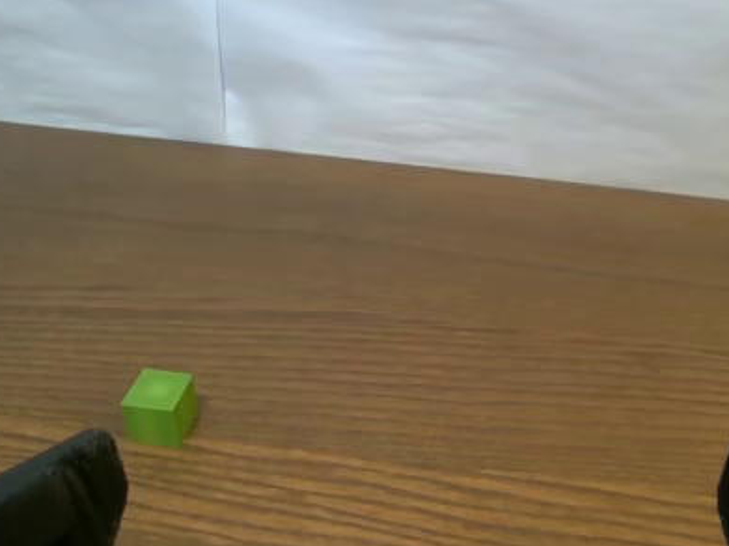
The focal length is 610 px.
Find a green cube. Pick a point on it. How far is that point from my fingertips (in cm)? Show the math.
Where the fingertips would meet: pixel (424, 461), depth ~ 9.8 cm
Green cube: pixel (161, 407), depth ~ 29.2 cm
Forward = object depth - fingertip depth = 29.2 - 9.8 = 19.4 cm
Right of the fingertips ~ -12.6 cm
Down from the fingertips ~ 3.2 cm
Straight-line distance = sqrt(forward**2 + right**2 + down**2) = sqrt(19.4**2 + (-12.6)**2 + 3.2**2) = 23.4 cm
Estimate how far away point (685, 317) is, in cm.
43.8
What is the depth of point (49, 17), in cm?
57.4
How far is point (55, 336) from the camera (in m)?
0.364
